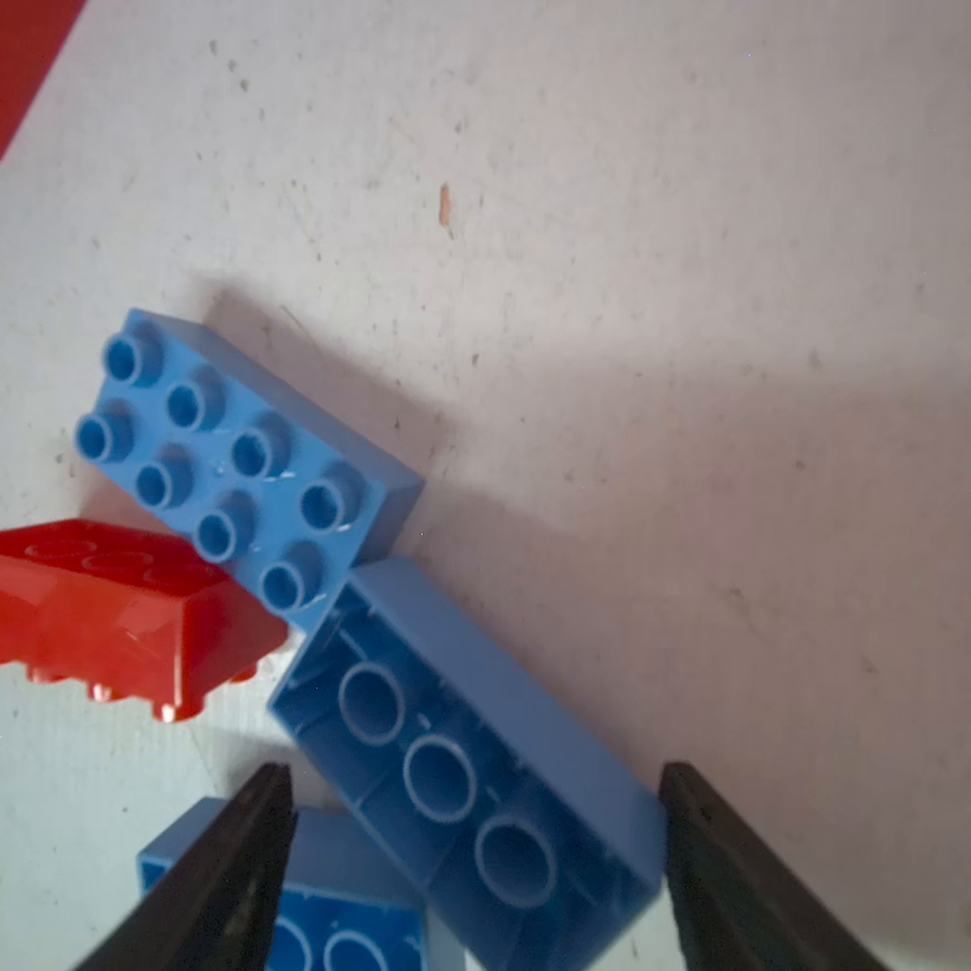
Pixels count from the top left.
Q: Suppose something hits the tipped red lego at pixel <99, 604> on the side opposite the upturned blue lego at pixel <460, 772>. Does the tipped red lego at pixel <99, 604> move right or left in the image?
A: Right.
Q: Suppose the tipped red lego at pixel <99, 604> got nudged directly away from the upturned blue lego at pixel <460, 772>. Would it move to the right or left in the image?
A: Left.
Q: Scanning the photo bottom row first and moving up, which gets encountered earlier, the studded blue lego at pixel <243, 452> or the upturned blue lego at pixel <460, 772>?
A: The upturned blue lego.
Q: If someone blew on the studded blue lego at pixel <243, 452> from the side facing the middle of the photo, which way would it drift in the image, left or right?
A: Left.
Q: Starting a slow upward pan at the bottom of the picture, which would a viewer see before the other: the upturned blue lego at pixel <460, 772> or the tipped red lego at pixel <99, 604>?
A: The upturned blue lego.
